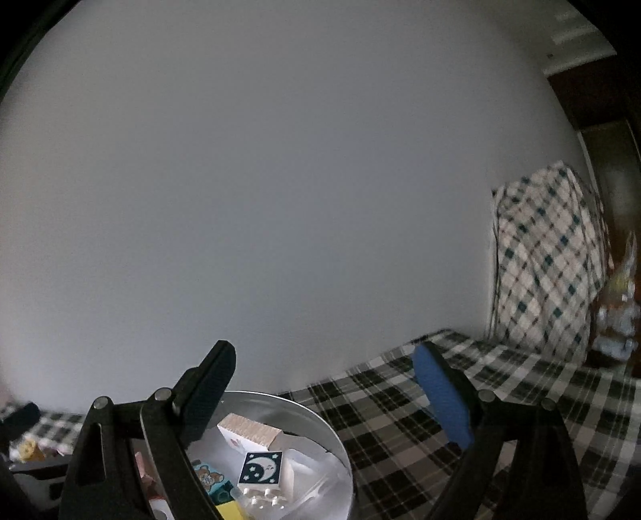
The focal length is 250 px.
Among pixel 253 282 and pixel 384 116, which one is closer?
pixel 253 282

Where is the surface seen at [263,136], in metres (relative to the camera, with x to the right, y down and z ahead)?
(-0.090, -0.211, 0.321)

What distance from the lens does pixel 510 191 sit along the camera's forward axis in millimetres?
491

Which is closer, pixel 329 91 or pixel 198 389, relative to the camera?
pixel 198 389

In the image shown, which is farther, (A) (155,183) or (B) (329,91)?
(B) (329,91)

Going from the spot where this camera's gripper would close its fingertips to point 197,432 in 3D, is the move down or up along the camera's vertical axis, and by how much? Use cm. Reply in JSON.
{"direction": "down", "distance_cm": 1.8}

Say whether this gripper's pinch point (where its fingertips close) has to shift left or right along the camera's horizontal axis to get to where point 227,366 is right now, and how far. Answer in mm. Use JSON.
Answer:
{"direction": "left", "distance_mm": 42}

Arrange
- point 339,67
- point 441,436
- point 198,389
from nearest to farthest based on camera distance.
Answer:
point 198,389, point 441,436, point 339,67

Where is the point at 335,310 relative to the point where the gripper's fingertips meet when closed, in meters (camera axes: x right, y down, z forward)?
(0.019, 0.018, 0.251)

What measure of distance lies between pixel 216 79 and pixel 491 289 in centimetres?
73.3

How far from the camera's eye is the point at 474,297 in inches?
19.60

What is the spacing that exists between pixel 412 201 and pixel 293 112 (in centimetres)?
26.1

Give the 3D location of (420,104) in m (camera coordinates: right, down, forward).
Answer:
(0.213, -0.376, 0.413)

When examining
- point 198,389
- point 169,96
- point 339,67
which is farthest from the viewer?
point 339,67

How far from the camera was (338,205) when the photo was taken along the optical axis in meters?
0.370

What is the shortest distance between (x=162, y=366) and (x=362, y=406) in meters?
0.295

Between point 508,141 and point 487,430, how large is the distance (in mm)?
911

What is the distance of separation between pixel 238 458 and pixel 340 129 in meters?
0.485

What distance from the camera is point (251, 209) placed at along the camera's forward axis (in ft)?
1.077

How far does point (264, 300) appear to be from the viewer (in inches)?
13.53

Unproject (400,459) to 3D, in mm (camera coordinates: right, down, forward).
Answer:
(75, 178, 180)

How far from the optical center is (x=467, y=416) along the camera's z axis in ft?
0.190

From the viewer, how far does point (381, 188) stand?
15.48 inches

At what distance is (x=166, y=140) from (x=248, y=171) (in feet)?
0.478

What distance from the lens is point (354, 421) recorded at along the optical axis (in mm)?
258

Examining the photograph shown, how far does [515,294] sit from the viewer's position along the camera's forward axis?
1.478 ft

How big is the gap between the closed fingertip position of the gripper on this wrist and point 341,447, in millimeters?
94
